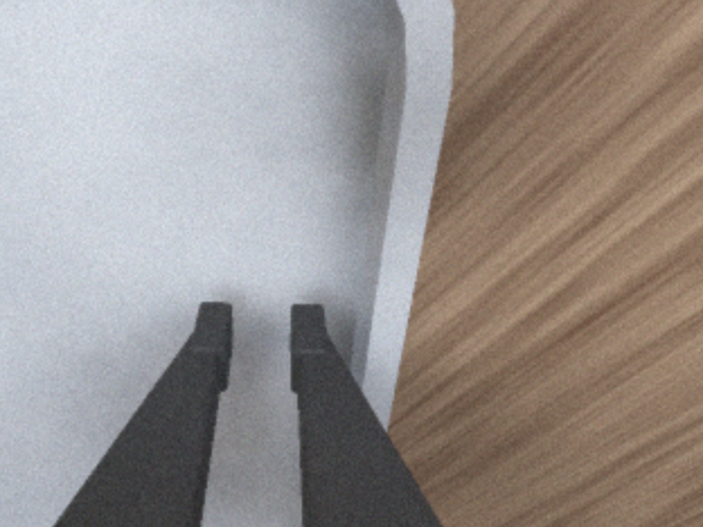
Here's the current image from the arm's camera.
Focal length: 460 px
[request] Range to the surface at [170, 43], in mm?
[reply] Looks like 77 millimetres.
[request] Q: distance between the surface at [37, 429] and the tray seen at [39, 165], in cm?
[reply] I'd say 8.7 centimetres.
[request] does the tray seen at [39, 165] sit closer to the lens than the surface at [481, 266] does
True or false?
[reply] True
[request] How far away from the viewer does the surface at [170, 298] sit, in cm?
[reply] Roughly 10.9 centimetres from the viewpoint.
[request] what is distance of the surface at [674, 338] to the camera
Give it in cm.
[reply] I'd estimate 13.8 centimetres.
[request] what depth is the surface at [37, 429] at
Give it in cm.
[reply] About 13.0 centimetres from the camera.
